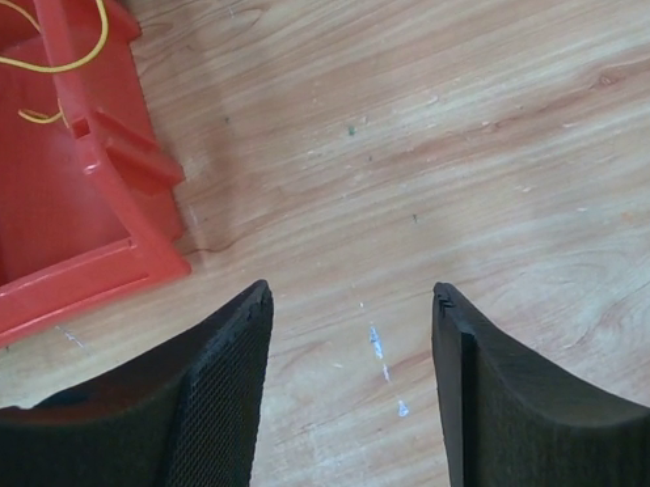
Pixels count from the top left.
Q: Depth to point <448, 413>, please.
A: 11.3 centimetres
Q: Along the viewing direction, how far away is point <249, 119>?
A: 29.4 centimetres
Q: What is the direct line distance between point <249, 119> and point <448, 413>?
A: 21.5 centimetres
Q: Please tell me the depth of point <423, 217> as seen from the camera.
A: 26.5 centimetres
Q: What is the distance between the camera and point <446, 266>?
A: 25.9 centimetres
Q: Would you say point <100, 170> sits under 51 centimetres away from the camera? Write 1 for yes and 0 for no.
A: 1
